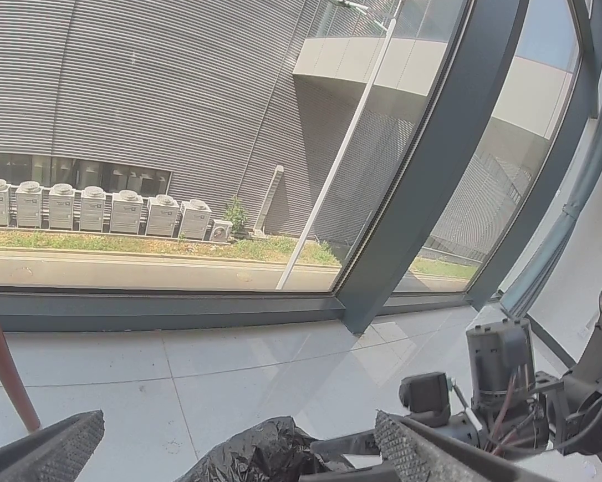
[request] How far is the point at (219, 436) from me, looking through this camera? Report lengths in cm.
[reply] 46.0 cm
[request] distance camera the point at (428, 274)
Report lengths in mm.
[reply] 1454 mm
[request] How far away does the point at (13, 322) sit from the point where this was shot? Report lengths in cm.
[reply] 37.1 cm
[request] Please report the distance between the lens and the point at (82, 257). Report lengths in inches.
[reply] 19.8 in
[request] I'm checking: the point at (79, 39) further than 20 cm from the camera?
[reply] Yes
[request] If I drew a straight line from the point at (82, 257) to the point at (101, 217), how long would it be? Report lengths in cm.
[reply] 10.3 cm
